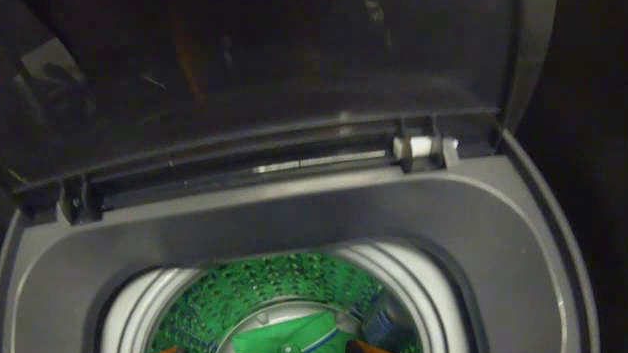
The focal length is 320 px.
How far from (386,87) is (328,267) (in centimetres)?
15.0

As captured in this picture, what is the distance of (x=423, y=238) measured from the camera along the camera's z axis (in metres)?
0.22

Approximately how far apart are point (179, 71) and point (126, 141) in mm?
64

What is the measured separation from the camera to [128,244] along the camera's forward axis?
185 mm

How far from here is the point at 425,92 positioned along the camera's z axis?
0.633 ft

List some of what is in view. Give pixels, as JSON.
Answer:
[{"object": "lid", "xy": [235, 22]}, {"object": "drum", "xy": [256, 277]}]

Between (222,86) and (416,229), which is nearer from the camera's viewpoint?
(222,86)

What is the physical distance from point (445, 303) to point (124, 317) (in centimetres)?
23.9

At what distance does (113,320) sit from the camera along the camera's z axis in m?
0.19

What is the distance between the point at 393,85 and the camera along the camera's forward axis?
18.8 cm

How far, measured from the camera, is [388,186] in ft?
0.61

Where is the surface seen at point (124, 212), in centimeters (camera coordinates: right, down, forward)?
(-11.9, 2.3, 17.8)

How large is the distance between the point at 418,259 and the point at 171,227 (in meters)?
0.17

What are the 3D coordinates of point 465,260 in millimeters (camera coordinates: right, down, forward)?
(104, 60, 193)

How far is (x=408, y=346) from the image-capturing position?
194mm

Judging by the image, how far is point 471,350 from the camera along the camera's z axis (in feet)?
0.54
